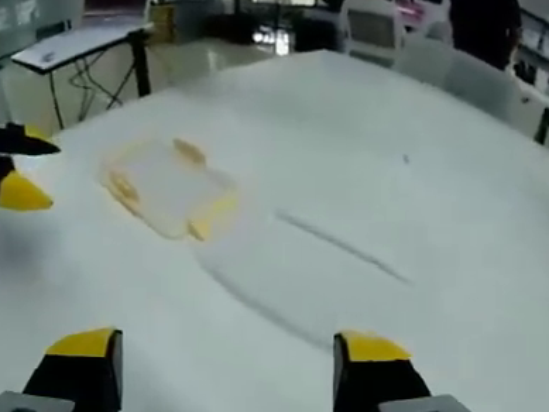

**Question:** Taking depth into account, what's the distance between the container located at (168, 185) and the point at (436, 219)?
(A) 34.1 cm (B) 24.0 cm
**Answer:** (A)

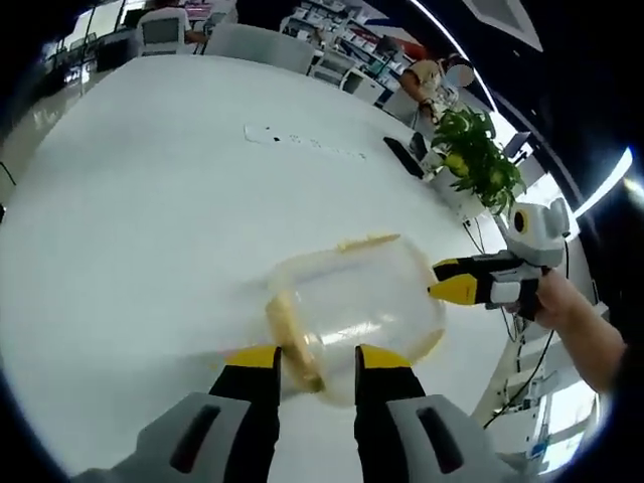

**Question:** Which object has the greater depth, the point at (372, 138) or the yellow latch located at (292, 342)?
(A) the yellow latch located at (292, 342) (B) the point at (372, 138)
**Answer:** (B)

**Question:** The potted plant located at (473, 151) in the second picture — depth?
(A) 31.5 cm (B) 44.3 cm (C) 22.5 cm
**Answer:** (B)

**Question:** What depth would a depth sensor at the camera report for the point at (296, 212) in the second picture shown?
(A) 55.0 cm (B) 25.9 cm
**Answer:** (B)

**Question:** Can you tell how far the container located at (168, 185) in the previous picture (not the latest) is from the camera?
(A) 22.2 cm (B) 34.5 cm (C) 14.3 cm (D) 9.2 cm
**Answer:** (B)

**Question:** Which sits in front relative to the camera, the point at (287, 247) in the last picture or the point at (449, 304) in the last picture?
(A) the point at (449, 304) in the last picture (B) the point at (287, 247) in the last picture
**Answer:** (B)

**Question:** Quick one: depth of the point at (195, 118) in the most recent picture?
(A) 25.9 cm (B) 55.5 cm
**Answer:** (A)

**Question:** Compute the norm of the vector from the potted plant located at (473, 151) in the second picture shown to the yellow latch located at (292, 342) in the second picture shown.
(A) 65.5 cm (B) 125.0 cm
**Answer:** (A)

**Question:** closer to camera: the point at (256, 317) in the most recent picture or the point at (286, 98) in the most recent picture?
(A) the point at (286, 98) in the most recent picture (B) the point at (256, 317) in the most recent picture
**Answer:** (B)

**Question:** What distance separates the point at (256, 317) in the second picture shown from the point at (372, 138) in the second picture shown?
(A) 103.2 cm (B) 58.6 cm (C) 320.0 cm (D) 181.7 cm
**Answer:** (B)

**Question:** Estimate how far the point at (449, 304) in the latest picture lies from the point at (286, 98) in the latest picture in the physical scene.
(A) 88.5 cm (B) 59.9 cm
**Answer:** (B)

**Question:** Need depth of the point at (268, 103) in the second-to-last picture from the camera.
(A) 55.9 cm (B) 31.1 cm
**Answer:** (A)

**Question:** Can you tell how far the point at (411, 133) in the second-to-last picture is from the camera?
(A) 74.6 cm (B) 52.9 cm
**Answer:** (B)

